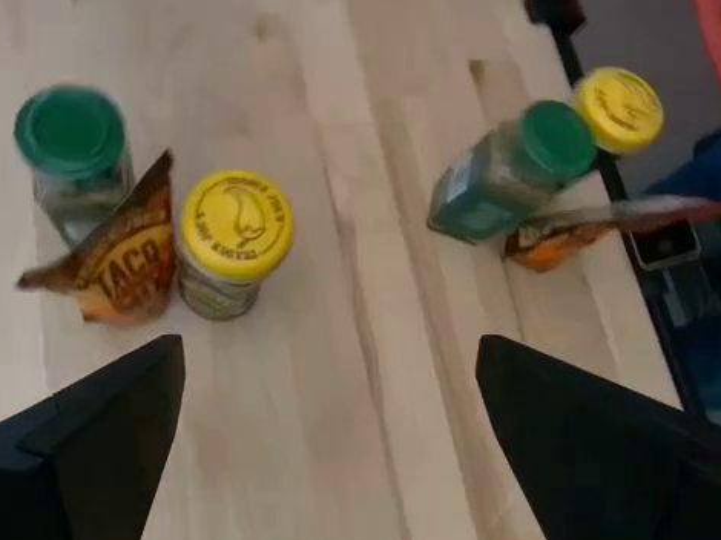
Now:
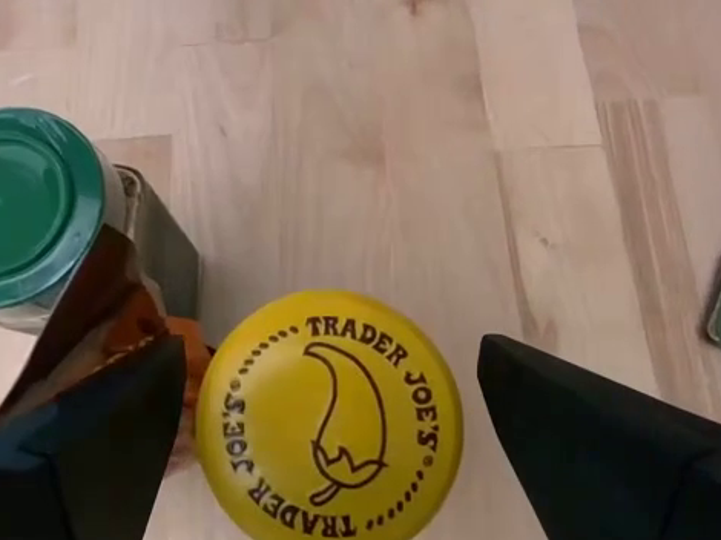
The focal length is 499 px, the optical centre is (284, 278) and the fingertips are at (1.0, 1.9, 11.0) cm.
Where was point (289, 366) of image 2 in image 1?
[220, 196]
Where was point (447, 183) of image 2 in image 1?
[288, 145]
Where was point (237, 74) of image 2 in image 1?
[149, 75]
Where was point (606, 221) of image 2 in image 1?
[378, 166]
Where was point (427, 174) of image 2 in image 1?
[276, 139]
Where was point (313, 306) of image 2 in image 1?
[227, 173]
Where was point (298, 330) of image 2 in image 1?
[221, 183]
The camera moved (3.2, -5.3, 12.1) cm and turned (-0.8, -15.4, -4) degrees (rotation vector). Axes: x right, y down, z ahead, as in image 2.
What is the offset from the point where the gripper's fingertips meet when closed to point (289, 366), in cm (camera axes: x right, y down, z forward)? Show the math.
Same point in image 1: (220, 196)
Lens distortion: small
Corrected for the turn = (220, 196) rotated by (0.8, 15.4, 4) degrees = (361, 189)
Parallax in y = 189 − 366 = -177 px
Pixels from centre = 189 − 278 = -89 px
Depth = (focal length × move down − pixels from centre × move ahead) ÷ parallax = (499 × (-5.3) − (-89) × 12.1) ÷ (-177) = (-2644.7 − (-1076.9)) ÷ (-177) = -1567.8 ÷ (-177) = 8.9 cm
Right of the camera = (x − centre x) × depth ÷ focal length = (289 − 284) × 8.9 ÷ 499 = 0.1 cm
Down from the camera = (y − centre y) × depth ÷ focal length = (366 − 278) × 8.9 ÷ 499 = 1.6 cm
From the fingertips = (right, down, depth) − fingertips = (0.1, 1.6, 8.9) − (1.0, 1.9, 11.0) = (-0.9, -0.3, -2.1) cm
Would the fingertips close on that exact spot? maybe
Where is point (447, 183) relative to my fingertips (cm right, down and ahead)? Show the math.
Same point in image 1: (288, 145)
Lens distortion: small
Corrected for the turn = (288, 145) rotated by (0.8, 15.4, 4) degrees = (436, 137)
Parallax in y = 137 − 183 = -46 px
Pixels from centre = 137 − 278 = -141 px
Depth = (focal length × move down − pixels from centre × move ahead) ÷ parallax = (499 × (-5.3) − (-141) × 12.1) ÷ (-46) = (-2644.7 − (-1706.1)) ÷ (-46) = -938.6 ÷ (-46) = 20.4 cm
Right of the camera = (x − centre x) × depth ÷ focal length = (447 − 284) × 20.4 ÷ 499 = 6.7 cm
Down from the camera = (y − centre y) × depth ÷ focal length = (183 − 278) × 20.4 ÷ 499 = -3.9 cm
From the fingertips = (right, down, depth) − fingertips = (6.7, -3.9, 20.4) − (1.0, 1.9, 11.0) = (5.7, -5.8, 9.4) cm
Would the fingertips close on that exact spot? no
